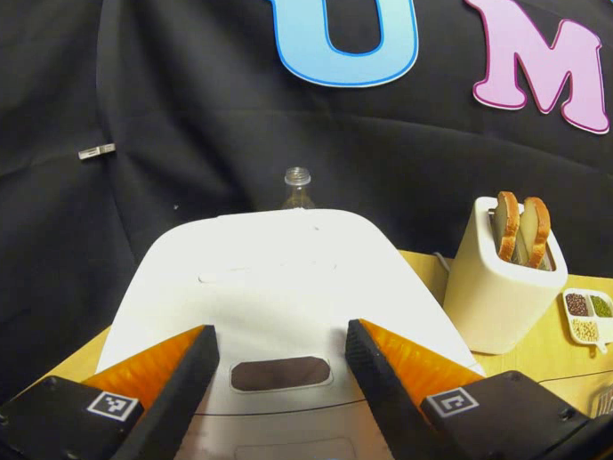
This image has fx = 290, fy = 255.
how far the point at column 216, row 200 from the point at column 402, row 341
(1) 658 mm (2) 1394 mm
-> 1
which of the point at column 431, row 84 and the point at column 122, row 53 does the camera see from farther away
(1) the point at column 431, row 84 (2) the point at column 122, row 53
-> 2
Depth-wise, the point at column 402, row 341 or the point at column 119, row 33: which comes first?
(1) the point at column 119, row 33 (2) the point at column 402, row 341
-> 2
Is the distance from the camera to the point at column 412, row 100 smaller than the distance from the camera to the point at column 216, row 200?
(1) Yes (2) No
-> 1
